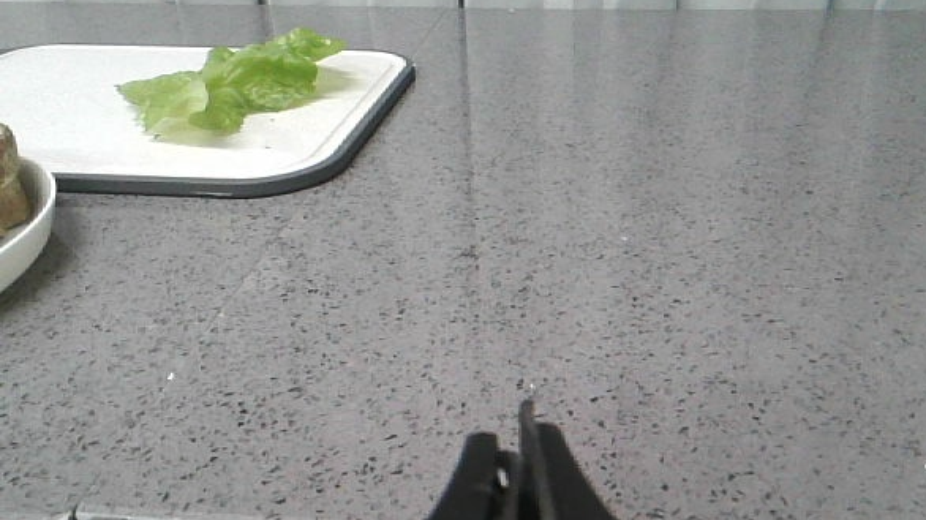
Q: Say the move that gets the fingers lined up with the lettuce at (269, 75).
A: Left: 14.5cm, up: 2.0cm
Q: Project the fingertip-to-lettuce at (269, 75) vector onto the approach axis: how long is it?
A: 38.4cm
